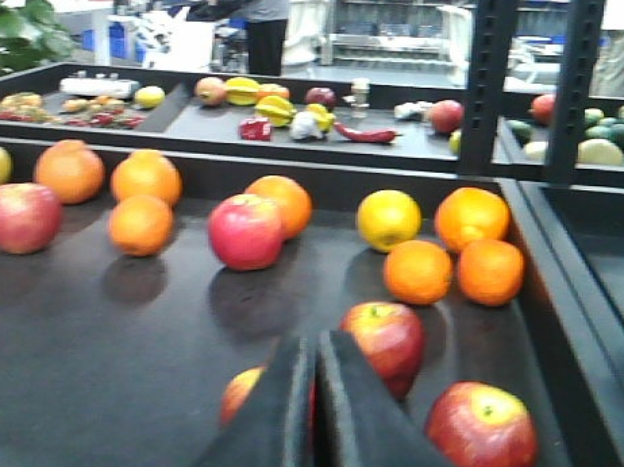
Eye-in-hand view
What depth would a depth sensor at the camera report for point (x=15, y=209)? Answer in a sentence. I'd estimate 82 centimetres.
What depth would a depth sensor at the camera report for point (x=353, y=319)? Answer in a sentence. I'd estimate 58 centimetres.
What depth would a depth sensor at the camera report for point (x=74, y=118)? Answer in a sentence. I'd estimate 152 centimetres.
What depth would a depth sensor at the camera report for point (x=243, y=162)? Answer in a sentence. I'd estimate 105 centimetres.
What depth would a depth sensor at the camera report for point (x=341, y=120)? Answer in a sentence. I'd estimate 165 centimetres.
